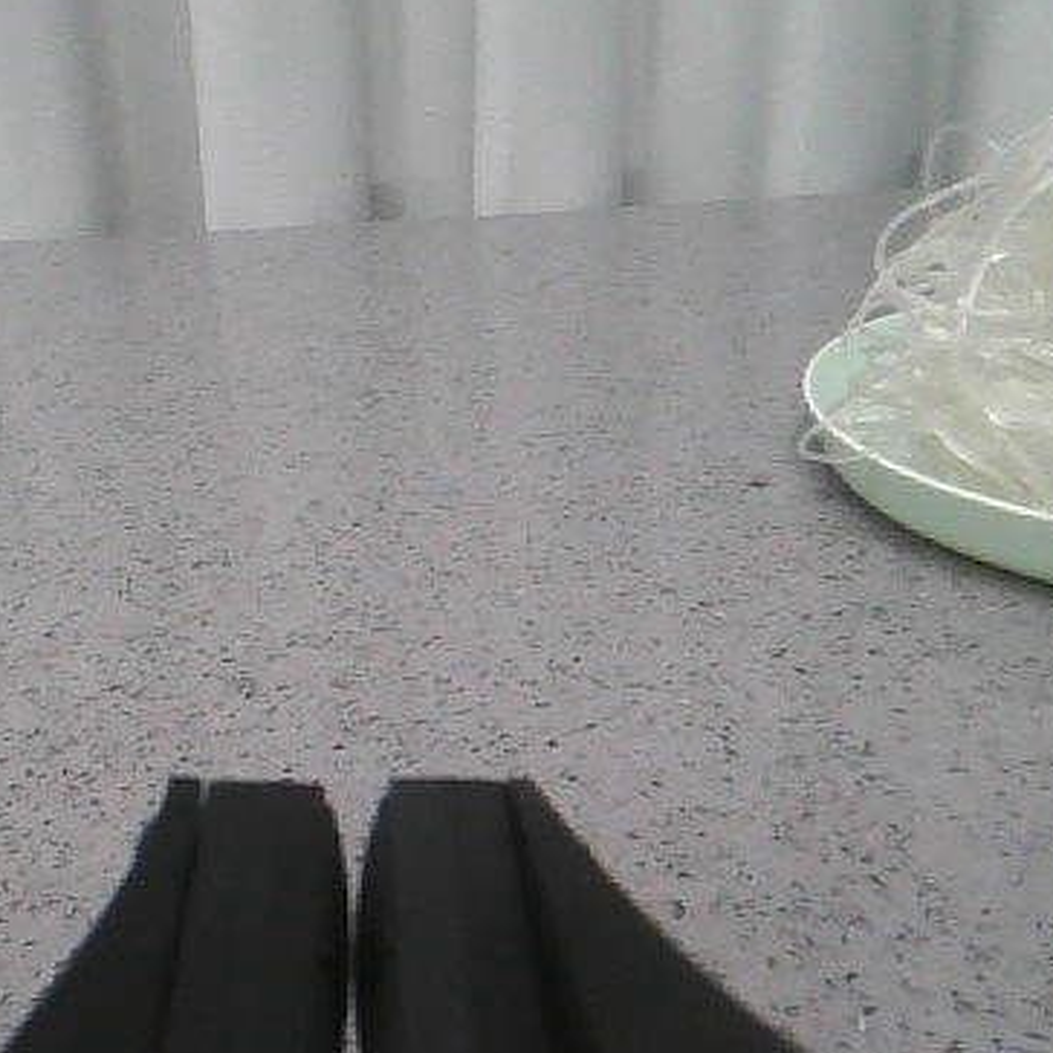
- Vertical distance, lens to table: 0.150 m
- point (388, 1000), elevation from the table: 0.087 m
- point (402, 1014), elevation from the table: 0.087 m
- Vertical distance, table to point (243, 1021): 0.090 m
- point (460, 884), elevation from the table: 0.086 m
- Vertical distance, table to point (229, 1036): 0.090 m
